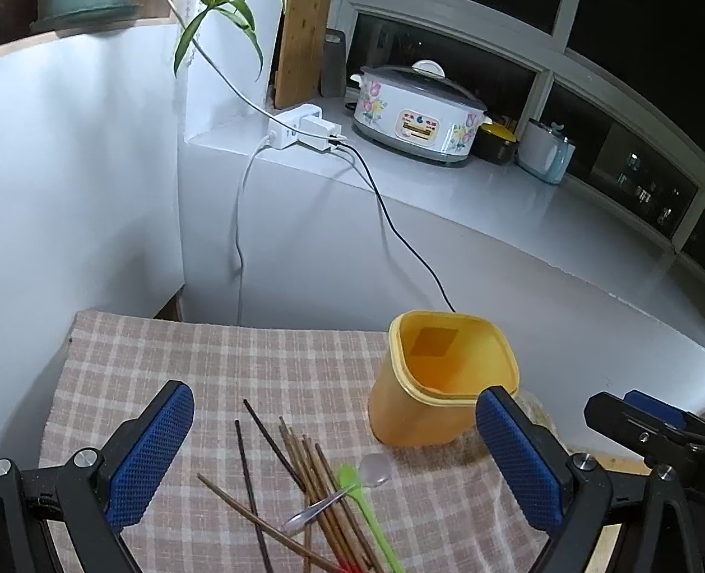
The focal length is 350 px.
> Give the 3D distance separating the point at x=293, y=370 and the point at x=541, y=183. No need to be exact.
82cm
> Tell me how far into the scene the point at x=525, y=438 sits, measured from the camera. No need to be exact.
8cm
> closest to cam between the point at x=293, y=370 and the point at x=541, y=183?
the point at x=293, y=370
